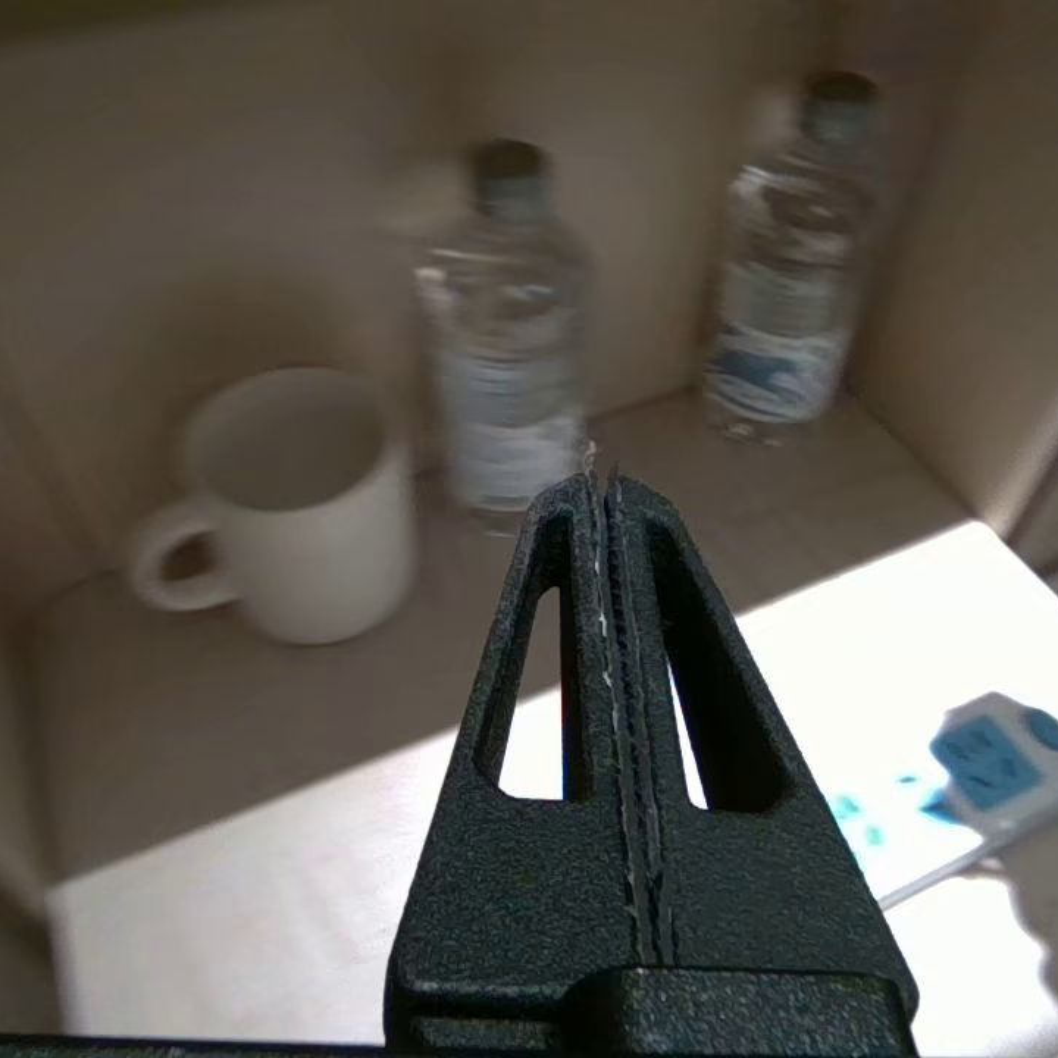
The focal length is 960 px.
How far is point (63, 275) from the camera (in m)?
0.366
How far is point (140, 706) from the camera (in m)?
0.440
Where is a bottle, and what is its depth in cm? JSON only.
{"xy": [804, 193], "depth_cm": 43.2}
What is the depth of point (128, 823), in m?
0.402
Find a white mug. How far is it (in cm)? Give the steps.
Position in the image: (296, 450)
Endpoints: (255, 625), (322, 369)
Size in pixels = sqrt((322 - 255)^2 + (625 - 369)^2) = 265 px
Physical size ≈ 12.2 cm
Distance = focal length * physical size / size in pixels = 960 * 12.2 / 265 = 44.2 cm
